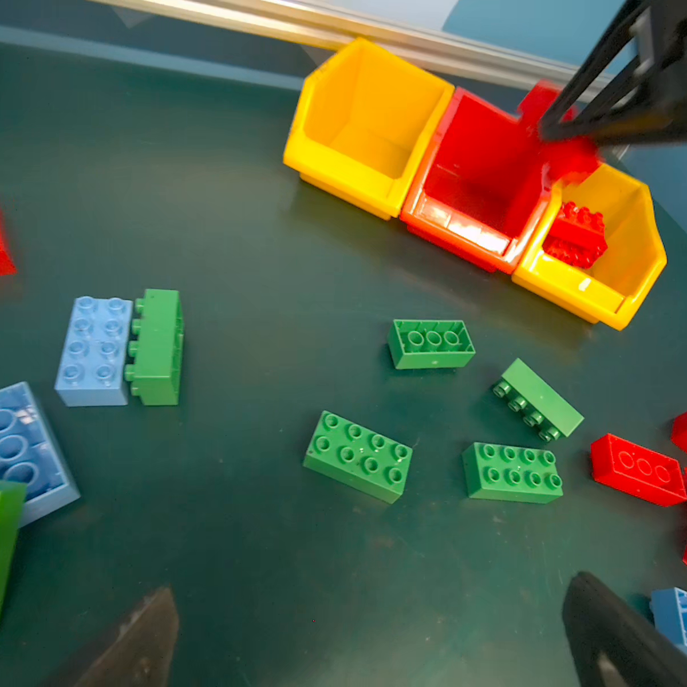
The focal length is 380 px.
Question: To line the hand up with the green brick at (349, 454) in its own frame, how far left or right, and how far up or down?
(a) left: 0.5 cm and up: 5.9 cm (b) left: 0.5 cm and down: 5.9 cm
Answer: b

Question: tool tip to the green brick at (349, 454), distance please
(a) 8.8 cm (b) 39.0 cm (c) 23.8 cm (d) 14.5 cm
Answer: d

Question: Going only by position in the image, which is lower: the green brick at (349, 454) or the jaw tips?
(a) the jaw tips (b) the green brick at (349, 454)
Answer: a

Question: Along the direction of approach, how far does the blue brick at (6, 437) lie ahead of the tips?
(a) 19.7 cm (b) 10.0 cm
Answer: b

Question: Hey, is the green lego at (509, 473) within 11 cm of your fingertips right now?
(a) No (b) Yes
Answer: a

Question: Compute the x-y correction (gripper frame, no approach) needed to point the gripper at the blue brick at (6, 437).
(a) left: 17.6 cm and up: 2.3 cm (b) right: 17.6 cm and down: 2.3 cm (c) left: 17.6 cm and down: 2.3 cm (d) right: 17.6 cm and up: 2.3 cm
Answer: c

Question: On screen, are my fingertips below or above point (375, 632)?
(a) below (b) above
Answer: b

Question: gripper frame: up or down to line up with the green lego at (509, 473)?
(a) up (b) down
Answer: b

